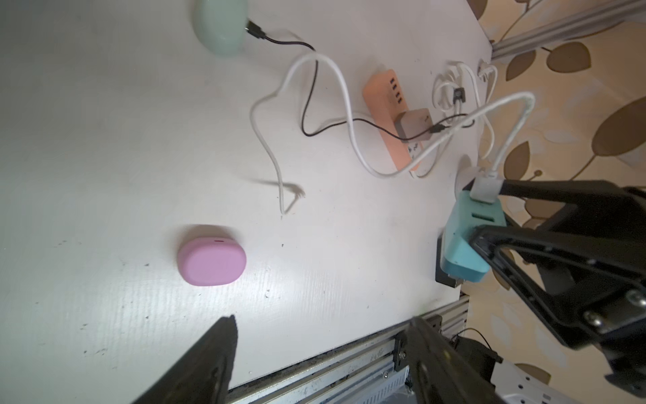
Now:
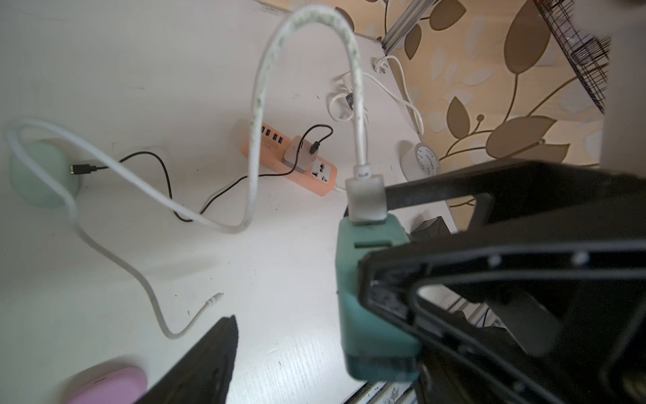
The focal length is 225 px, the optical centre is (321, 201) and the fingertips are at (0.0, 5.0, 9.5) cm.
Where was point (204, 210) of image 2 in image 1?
[320, 131]
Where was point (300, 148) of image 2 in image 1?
[422, 122]
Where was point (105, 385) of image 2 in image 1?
[222, 248]
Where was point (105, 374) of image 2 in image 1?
[220, 237]
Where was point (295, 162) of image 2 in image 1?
[405, 131]
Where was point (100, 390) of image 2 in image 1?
[218, 250]
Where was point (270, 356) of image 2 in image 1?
[320, 281]
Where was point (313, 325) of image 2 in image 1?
[353, 274]
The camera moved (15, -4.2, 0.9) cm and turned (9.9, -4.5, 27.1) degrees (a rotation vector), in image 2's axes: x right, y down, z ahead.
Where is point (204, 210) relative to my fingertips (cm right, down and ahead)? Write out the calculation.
In image 1: (320, 131)
Lens distortion: small
Without the rotation = (320, 131) rotated by (-9.9, 4.5, -27.1) degrees = (315, 174)
Shift in x = 315 - 204 = 111 px
Pixels from centre = 315 - 321 = -6 px
Depth = (focal length × move right - pixels from centre × move ahead) / shift = (225 × 15 - (-6) × 0.9) / 111 = (3375 - (-5.4)) / 111 = 3380.4 / 111 = 30.5 cm
Right of the camera = (x - centre x) × depth / focal length = (204 - 321) × 30.5 / 225 = -15.9 cm
Down from the camera = (y - centre y) × depth / focal length = (210 - 201) × 30.5 / 225 = 1.2 cm
From the fingertips = (right, down, depth) - fingertips = (-15.9, 1.2, 30.5) - (0.0, 5.0, 9.5) = (-15.9, -3.8, 21.0) cm
Would closing now pinch that exact spot? no
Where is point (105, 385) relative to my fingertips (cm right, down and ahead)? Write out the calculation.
In image 1: (222, 248)
Lens distortion: small
Without the rotation = (222, 248) rotated by (-9.9, 4.5, -27.1) degrees = (278, 326)
Shift in x = 278 - 105 = 173 px
Pixels from centre = 278 - 321 = -43 px
Depth = (focal length × move right - pixels from centre × move ahead) / shift = (225 × 15 - (-43) × 0.9) / 173 = (3375 - (-38.7)) / 173 = 3413.7 / 173 = 19.7 cm
Right of the camera ≈ -19.0 cm
Down from the camera ≈ 15.1 cm
From the fingertips = (right, down, depth) - fingertips = (-19.0, 15.1, 19.7) - (0.0, 5.0, 9.5) = (-19.0, 10.1, 10.2) cm
Would closing now pinch that exact spot? no
